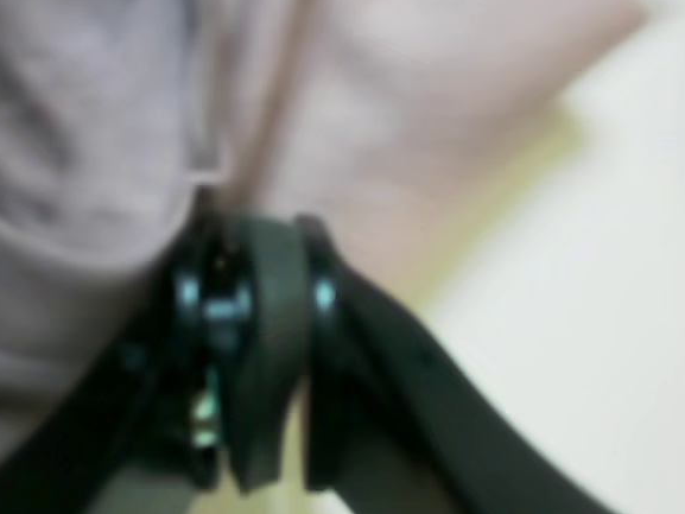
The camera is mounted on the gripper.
The camera sees the point at (487, 427) at a depth of 7 centimeters.
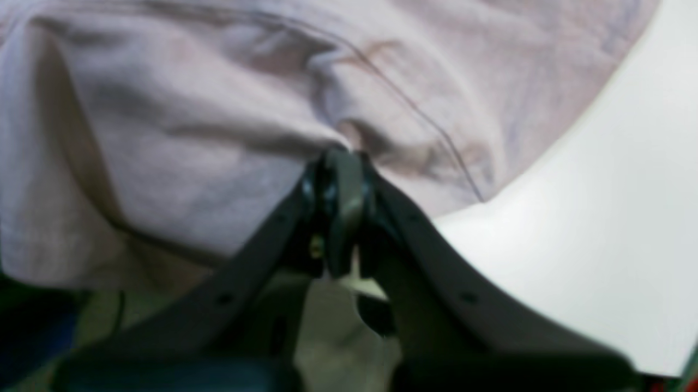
The camera sees the point at (418, 305) at a depth of 7 centimeters.
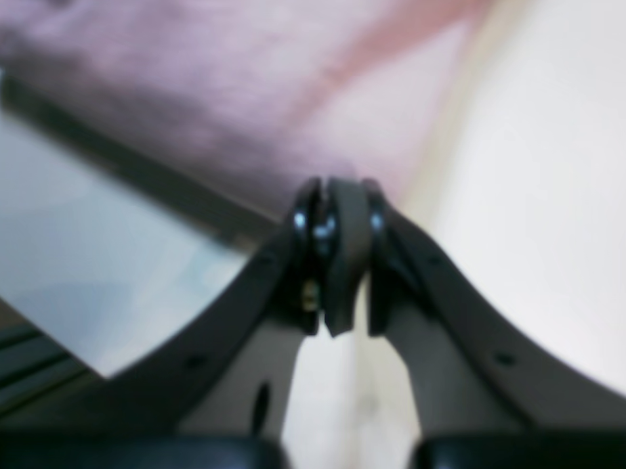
The camera sees the point at (624, 241) at a depth of 14 centimeters.
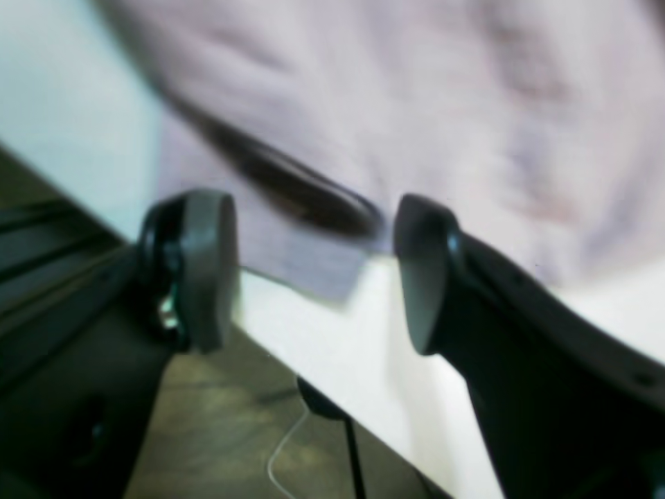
The camera sees the point at (178, 30) at a depth of 10 centimeters.
